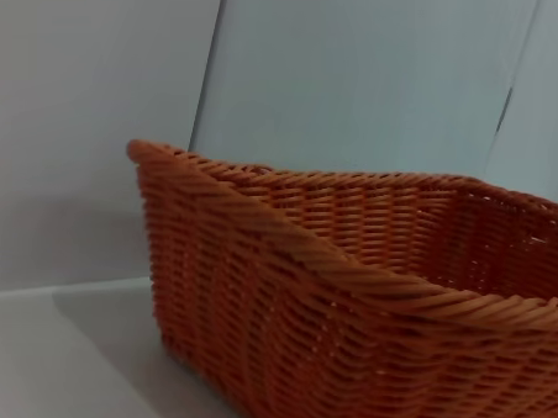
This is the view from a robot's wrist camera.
the spot at pixel x=409, y=204 range from camera:
55.0cm.
range to the spot at pixel x=169, y=90:
43.9cm.
depth to the spot at pixel x=326, y=340:
29.3cm.
Euclidean distance the spot at pixel x=169, y=90 to the spot at pixel x=326, y=340:
20.7cm.
